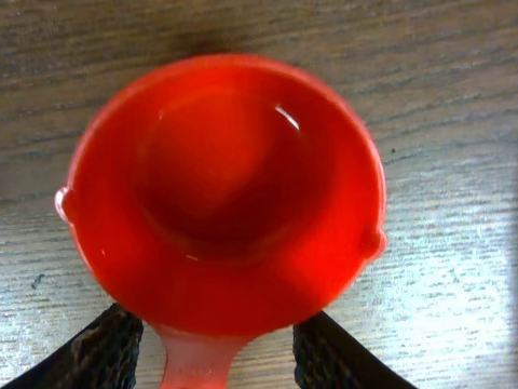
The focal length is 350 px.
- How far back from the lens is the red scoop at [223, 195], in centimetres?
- 9.1 centimetres
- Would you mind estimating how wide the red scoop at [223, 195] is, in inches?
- 2.4 inches
